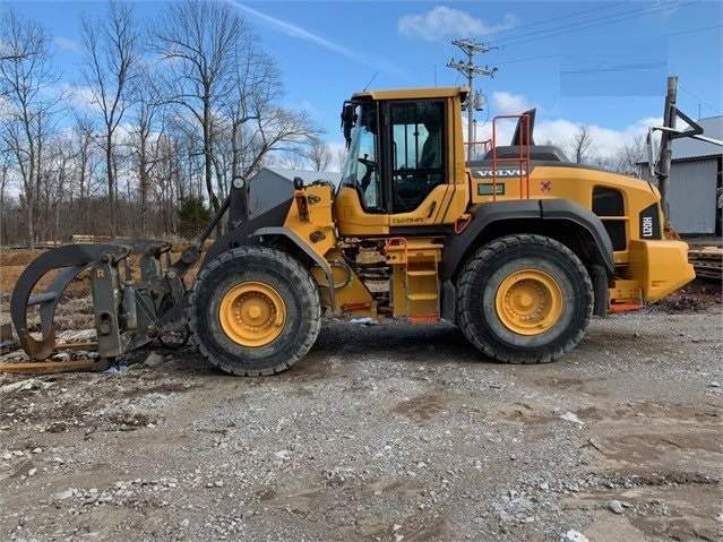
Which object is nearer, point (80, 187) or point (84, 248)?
point (84, 248)

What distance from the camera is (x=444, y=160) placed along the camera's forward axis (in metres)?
5.98

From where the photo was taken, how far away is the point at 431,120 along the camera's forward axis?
5941 millimetres

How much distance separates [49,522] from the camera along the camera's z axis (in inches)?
118

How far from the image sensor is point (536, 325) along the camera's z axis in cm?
591

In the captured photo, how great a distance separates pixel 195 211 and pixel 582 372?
91.9ft

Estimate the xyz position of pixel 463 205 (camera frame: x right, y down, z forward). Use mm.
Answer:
(1081, -697, 6035)

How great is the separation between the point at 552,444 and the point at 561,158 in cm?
392

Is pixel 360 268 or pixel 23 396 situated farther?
pixel 360 268

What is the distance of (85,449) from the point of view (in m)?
3.91

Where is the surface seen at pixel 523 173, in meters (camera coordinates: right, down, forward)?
(1.74, -1.05, 6.11)

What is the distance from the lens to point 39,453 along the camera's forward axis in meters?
3.89

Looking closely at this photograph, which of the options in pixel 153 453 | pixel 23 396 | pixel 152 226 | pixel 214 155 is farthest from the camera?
pixel 152 226

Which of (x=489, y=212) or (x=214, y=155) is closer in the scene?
(x=489, y=212)

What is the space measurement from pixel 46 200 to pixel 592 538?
106 ft

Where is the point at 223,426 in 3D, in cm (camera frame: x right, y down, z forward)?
(-104, 117, 428)

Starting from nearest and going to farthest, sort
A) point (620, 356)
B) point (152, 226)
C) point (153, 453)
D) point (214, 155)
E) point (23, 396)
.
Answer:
point (153, 453), point (23, 396), point (620, 356), point (214, 155), point (152, 226)

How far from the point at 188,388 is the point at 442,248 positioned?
296 centimetres

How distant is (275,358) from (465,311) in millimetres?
1984

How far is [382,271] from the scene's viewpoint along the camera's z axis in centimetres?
650

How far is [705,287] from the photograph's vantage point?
34.1 ft

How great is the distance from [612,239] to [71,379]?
5825 mm

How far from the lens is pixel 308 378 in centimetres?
551
